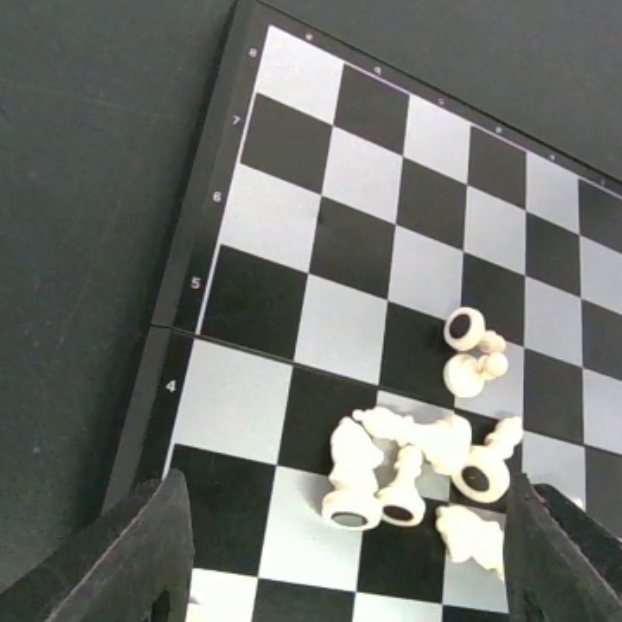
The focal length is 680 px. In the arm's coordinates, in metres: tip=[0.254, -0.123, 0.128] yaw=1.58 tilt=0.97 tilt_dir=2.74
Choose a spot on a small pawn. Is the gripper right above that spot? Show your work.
Small pawn: at (403, 505)
Going straight down, the gripper lands at: (141, 547)
Offset right in the image: about 0.069 m
Offset up in the image: about 0.012 m
Image right, in the arm's axes = (cos(yaw), sin(yaw)) = (cos(1.58), sin(1.58)) = (-0.009, 1.000)
Image up, in the arm's axes = (-sin(yaw), cos(yaw)) = (-1.000, -0.009)
Move = offset right * image right + offset up * image up = 0.069 * (-0.009, 1.000) + 0.012 * (-1.000, -0.009) = (-0.013, 0.069) m
New position = tip + move = (0.254, -0.123) + (-0.013, 0.069) = (0.241, -0.054) m
Distance to move = sqrt((-0.013)^2 + 0.069^2) = 0.070 m
Lined up (within 0.02 m)? 0.070 >= 0.02, so no
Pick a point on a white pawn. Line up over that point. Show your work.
White pawn: at (353, 508)
Going straight down, the gripper lands at: (141, 547)
Offset right in the image: about 0.051 m
Offset up in the image: about 0.011 m
Image right, in the arm's axes = (cos(yaw), sin(yaw)) = (cos(1.58), sin(1.58)) = (-0.009, 1.000)
Image up, in the arm's axes = (-sin(yaw), cos(yaw)) = (-1.000, -0.009)
Move = offset right * image right + offset up * image up = 0.051 * (-0.009, 1.000) + 0.011 * (-1.000, -0.009) = (-0.011, 0.051) m
New position = tip + move = (0.254, -0.123) + (-0.011, 0.051) = (0.243, -0.072) m
Distance to move = sqrt((-0.011)^2 + 0.051^2) = 0.052 m
Lined up before moving (within 0.02 m)? 0.052 >= 0.02, so no
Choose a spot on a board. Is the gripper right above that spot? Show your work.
Board: at (356, 206)
Going straight down, the gripper lands at: (141, 547)
Offset right in the image: about 0.060 m
Offset up in the image: about 0.118 m
Image right, in the arm's axes = (cos(yaw), sin(yaw)) = (cos(1.58), sin(1.58)) = (-0.009, 1.000)
Image up, in the arm's axes = (-sin(yaw), cos(yaw)) = (-1.000, -0.009)
Move = offset right * image right + offset up * image up = 0.060 * (-0.009, 1.000) + 0.118 * (-1.000, -0.009) = (-0.119, 0.059) m
New position = tip + move = (0.254, -0.123) + (-0.119, 0.059) = (0.135, -0.064) m
Distance to move = sqrt((-0.119)^2 + 0.059^2) = 0.133 m
Lined up (within 0.02 m)? 0.133 >= 0.02, so no
